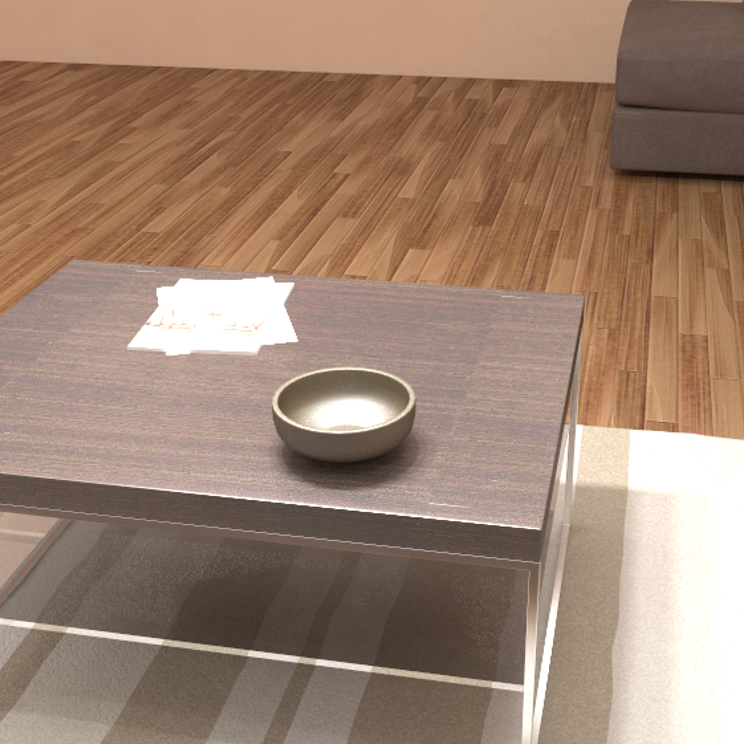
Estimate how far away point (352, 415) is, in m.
1.772
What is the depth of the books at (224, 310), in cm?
229.4
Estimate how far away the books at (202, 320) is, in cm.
227.8
